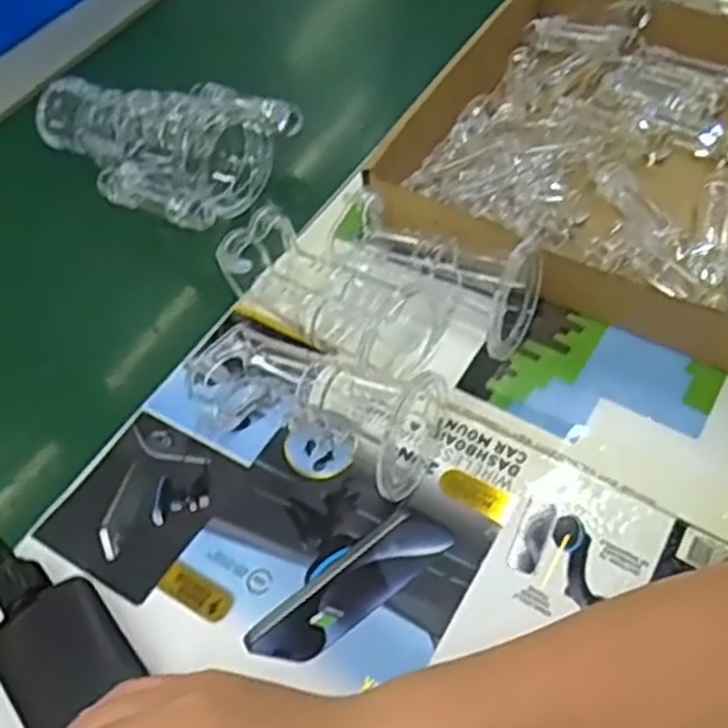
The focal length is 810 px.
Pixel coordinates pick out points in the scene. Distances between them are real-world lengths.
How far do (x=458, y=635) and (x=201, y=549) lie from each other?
0.466 ft

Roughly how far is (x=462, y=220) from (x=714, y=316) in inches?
6.30

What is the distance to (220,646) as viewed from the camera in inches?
15.81

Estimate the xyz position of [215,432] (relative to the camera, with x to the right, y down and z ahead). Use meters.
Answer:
(-0.086, 0.039, 0.470)

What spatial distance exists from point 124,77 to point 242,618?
2.276 feet

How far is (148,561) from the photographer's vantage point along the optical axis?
1.413 ft

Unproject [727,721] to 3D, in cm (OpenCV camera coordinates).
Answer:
(14.6, 14.4, 32.5)

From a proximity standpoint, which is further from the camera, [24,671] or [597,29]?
[597,29]

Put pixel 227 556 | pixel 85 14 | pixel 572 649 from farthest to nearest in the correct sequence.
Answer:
pixel 85 14 → pixel 227 556 → pixel 572 649

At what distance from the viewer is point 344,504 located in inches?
17.43

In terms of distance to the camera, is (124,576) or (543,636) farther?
(124,576)

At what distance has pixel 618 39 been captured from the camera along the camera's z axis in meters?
0.612

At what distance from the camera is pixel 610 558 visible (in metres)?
0.418

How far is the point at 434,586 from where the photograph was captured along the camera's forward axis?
41.4cm

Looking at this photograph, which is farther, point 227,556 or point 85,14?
point 85,14

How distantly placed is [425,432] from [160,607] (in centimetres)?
17.0

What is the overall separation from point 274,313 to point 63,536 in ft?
0.584

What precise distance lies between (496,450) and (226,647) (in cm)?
17.9

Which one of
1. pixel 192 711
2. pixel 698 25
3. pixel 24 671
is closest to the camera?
pixel 192 711

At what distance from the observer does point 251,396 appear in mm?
469

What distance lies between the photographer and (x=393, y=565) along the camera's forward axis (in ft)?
1.386

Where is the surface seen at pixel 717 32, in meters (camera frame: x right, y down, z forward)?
(0.267, -0.251, 0.606)

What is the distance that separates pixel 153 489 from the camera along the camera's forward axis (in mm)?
457
